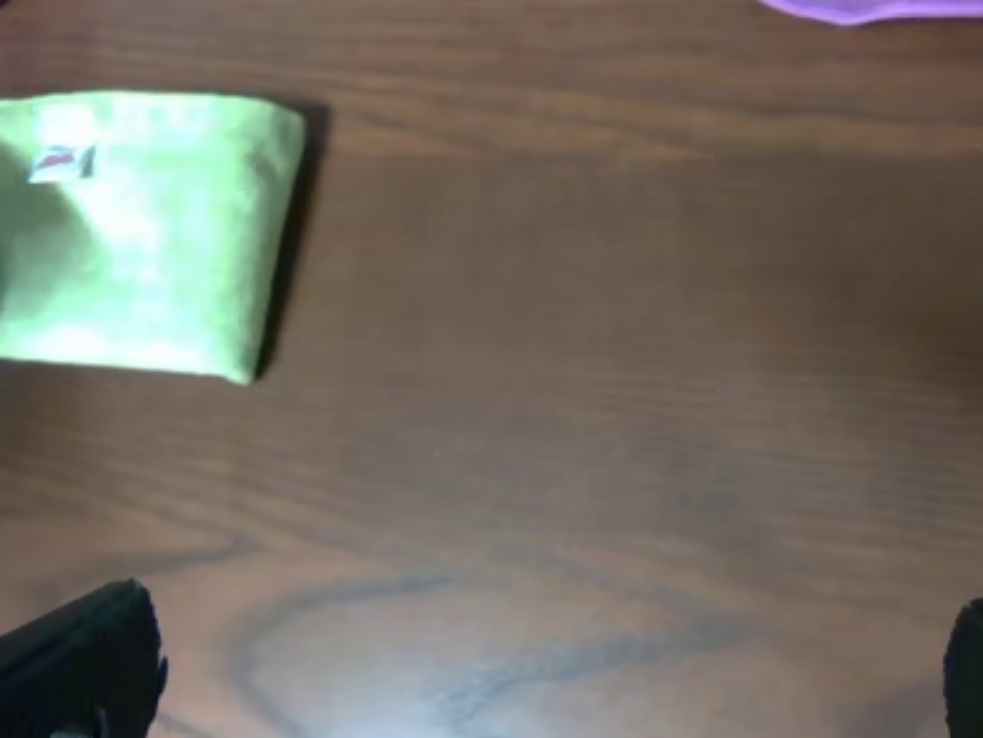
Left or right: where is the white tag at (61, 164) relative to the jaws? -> Hmm, left.
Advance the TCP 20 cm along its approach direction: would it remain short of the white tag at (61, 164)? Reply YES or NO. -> YES
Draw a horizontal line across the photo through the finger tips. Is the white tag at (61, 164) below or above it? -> In the photo, the white tag at (61, 164) is above the finger tips.
